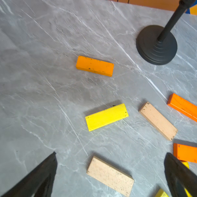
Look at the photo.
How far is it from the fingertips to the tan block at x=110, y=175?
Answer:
14.2 centimetres
